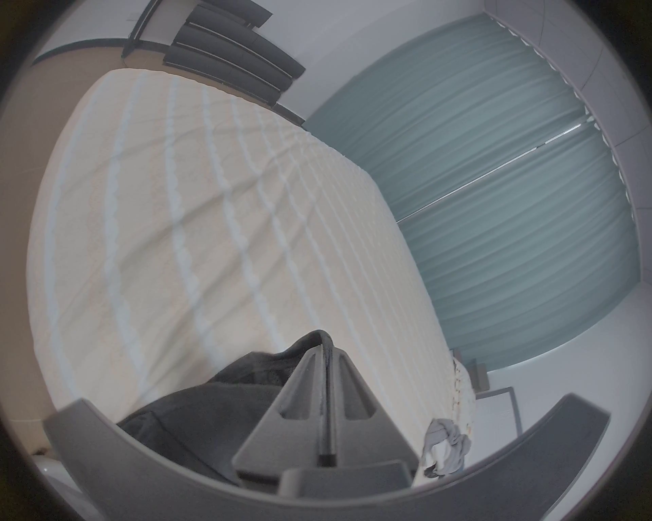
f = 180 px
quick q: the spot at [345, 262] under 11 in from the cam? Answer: No
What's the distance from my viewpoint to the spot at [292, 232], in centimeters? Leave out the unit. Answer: 31.1
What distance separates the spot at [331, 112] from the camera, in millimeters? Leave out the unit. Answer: 1746
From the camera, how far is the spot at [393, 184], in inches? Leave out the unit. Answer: 59.0
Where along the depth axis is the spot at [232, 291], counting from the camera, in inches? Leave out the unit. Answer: 7.5
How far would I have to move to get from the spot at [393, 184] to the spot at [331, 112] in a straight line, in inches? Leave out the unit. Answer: 49.3
